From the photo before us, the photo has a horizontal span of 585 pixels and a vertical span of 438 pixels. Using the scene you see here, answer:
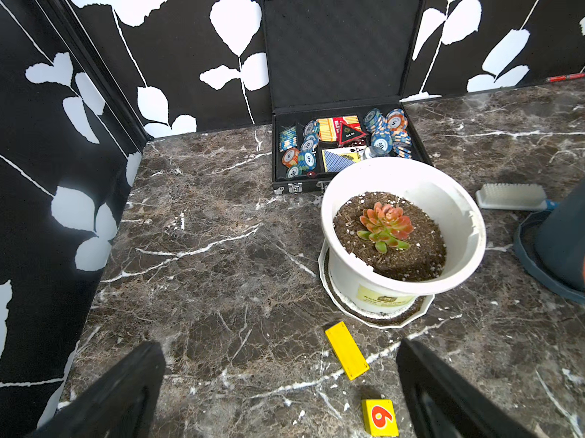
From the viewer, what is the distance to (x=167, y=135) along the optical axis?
0.628 metres

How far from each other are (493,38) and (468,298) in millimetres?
540

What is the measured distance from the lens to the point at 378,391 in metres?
0.312

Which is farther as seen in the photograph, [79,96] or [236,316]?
[79,96]

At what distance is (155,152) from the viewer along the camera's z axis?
1.867ft

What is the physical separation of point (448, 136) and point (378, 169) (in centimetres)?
31.7

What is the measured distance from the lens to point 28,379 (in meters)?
0.322

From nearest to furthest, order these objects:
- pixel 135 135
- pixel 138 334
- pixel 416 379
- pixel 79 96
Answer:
pixel 416 379, pixel 138 334, pixel 79 96, pixel 135 135

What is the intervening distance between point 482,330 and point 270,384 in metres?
0.286

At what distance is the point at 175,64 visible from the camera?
499mm

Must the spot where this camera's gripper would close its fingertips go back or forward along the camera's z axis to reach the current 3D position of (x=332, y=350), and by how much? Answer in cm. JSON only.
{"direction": "forward", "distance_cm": 23.9}

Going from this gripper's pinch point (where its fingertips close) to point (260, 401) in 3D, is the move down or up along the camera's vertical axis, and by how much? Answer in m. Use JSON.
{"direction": "down", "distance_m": 0.165}

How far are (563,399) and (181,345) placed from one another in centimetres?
46.8

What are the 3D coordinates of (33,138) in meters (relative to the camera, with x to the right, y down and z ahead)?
(-0.404, -0.117, 0.356)

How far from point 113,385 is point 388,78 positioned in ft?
2.030

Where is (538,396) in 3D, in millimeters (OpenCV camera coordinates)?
(281, 191, 303)

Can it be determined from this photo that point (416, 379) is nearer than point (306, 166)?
Yes

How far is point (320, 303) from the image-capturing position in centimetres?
36.9

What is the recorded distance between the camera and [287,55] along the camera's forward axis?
1.587 ft

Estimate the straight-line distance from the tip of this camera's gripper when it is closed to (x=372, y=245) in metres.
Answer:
0.236

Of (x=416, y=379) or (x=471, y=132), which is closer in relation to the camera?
(x=416, y=379)

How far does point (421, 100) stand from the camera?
600mm

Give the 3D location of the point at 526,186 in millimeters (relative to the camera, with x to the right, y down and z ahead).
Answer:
(373, -50, 415)

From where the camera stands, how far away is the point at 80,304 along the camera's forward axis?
410 millimetres

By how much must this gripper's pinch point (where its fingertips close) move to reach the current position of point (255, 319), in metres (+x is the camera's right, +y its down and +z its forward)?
(-0.050, 0.089, 0.265)

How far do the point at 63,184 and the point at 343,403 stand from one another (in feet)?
1.758

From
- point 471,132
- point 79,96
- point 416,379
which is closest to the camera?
point 416,379
